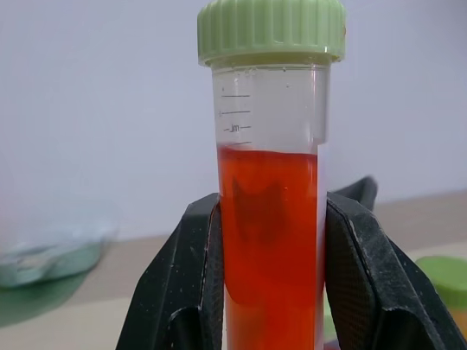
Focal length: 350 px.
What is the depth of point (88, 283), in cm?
45.9
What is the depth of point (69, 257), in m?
0.468
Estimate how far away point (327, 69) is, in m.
0.077
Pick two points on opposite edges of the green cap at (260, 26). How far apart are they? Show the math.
Actual size ≈ 3.1 cm
Opposite edges: (198, 29), (344, 24)
Size in pixels = √((344 − 198)² + (29 − 24)²) = 146 px
